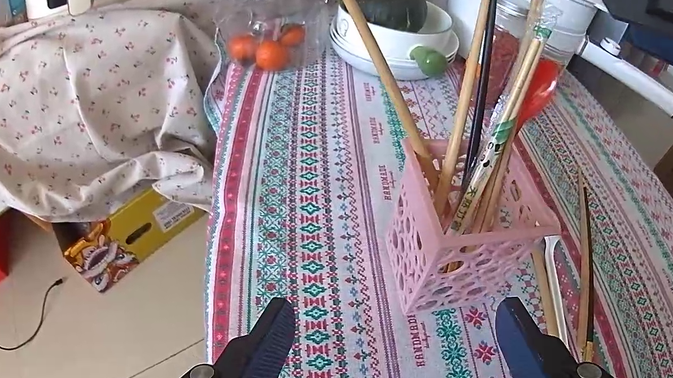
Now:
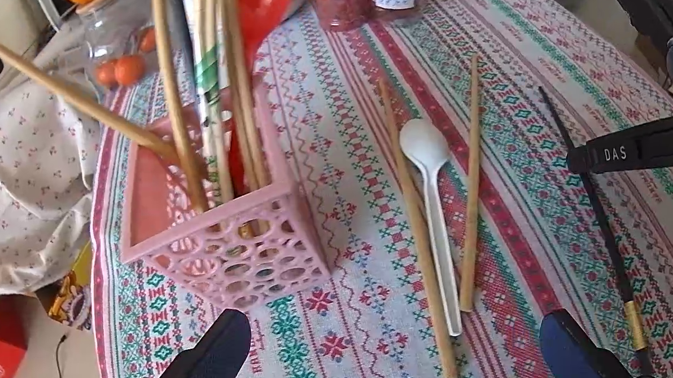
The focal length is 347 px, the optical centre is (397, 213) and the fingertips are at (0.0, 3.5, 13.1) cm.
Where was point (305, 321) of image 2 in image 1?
[465, 331]
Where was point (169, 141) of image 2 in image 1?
[436, 162]
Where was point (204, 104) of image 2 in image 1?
[492, 151]
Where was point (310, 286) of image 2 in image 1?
[469, 305]
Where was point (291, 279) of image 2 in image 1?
[464, 297]
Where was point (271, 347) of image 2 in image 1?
[435, 346]
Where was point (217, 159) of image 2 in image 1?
[477, 192]
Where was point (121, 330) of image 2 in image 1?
[258, 305]
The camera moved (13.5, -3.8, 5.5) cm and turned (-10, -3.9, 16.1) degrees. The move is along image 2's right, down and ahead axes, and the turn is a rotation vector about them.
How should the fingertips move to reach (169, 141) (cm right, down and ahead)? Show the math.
In image 1: (436, 162)
Lens distortion: too large to triangulate
Depth ≈ 14.4 cm
Right of the camera ≈ -11.4 cm
Down from the camera ≈ -3.6 cm
From the fingertips = (right, down, depth) - fingertips = (-11.4, -3.6, 14.4) - (0.0, 3.5, 13.1) = (-11.4, -7.1, 1.3) cm
Between the fingers? no
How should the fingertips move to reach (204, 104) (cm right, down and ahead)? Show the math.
In image 1: (492, 151)
Lens distortion: too large to triangulate
Depth ≈ 12.7 cm
Right of the camera ≈ -8.3 cm
Down from the camera ≈ -4.7 cm
From the fingertips = (right, down, depth) - fingertips = (-8.3, -4.7, 12.7) - (0.0, 3.5, 13.1) = (-8.3, -8.2, -0.4) cm
Between the fingers? no
